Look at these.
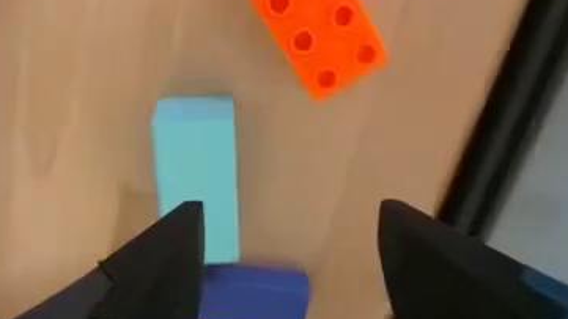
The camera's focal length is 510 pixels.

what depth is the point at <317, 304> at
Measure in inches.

10.4 inches.

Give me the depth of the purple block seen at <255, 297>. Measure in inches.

9.7 inches.

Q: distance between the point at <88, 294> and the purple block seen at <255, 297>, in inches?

7.5 inches.

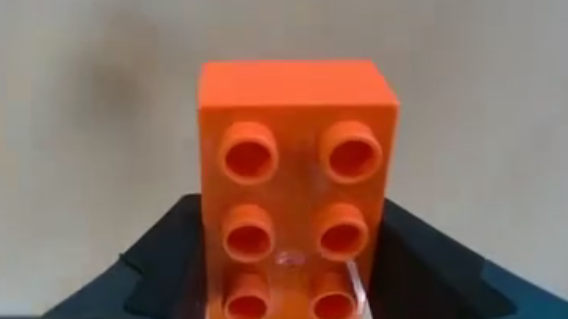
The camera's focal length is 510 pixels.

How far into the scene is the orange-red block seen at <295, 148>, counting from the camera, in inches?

3.2 inches.

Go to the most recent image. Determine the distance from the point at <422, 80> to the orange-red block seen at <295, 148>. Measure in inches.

3.7 inches.

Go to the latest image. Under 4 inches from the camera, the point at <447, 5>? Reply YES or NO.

NO.

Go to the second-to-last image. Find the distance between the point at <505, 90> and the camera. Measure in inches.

9.1 inches.

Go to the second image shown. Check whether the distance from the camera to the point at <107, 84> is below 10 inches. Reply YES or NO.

YES.

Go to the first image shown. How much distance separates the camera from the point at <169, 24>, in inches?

7.6 inches.

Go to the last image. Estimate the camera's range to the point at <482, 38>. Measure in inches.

6.3 inches.

